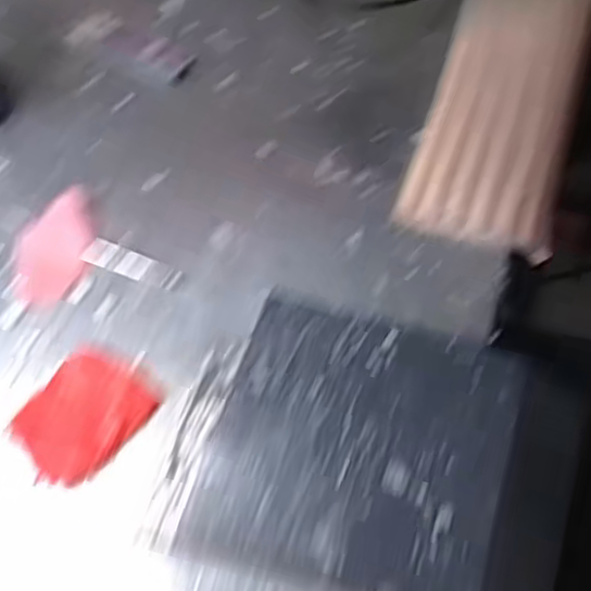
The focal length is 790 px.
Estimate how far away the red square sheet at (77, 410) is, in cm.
32.6
